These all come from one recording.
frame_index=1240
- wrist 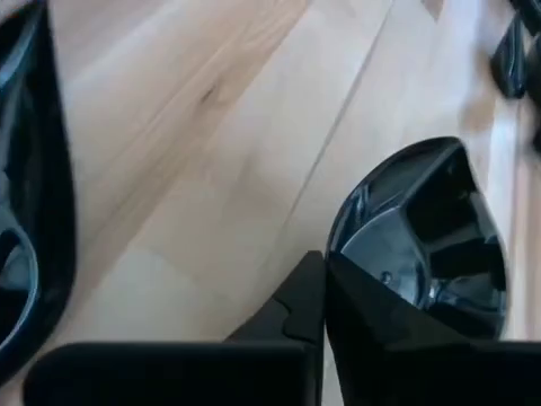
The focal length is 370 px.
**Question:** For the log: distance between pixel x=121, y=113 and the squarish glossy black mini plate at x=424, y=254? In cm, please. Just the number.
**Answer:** 11.6

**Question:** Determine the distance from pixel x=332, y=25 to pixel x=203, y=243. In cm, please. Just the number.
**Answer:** 15.0

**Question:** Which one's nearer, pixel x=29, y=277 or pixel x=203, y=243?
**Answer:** pixel x=29, y=277

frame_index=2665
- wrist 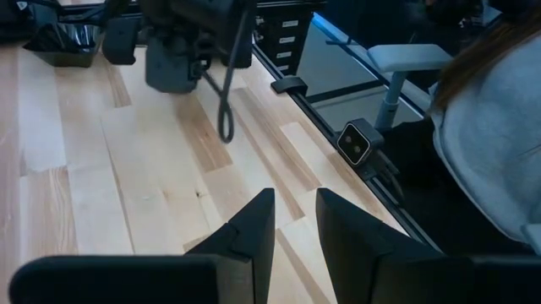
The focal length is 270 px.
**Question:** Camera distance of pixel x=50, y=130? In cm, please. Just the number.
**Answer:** 33.8

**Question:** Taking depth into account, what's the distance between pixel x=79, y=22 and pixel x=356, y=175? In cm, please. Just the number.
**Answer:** 50.3

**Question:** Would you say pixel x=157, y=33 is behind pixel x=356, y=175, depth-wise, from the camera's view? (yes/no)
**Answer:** no

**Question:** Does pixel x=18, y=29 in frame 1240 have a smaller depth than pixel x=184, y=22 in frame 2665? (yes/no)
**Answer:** yes

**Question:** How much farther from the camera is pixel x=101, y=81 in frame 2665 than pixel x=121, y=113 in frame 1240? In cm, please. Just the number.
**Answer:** 28.7

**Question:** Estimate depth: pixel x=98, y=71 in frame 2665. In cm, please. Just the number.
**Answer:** 42.4

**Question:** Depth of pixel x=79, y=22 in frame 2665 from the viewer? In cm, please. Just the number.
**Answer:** 44.5

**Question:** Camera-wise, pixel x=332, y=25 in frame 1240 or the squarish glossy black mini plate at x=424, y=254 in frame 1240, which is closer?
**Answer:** squarish glossy black mini plate at x=424, y=254 in frame 1240

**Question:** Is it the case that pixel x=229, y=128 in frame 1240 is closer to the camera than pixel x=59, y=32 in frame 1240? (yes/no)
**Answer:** no

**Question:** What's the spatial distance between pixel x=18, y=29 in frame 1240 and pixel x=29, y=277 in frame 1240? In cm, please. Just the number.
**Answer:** 6.0

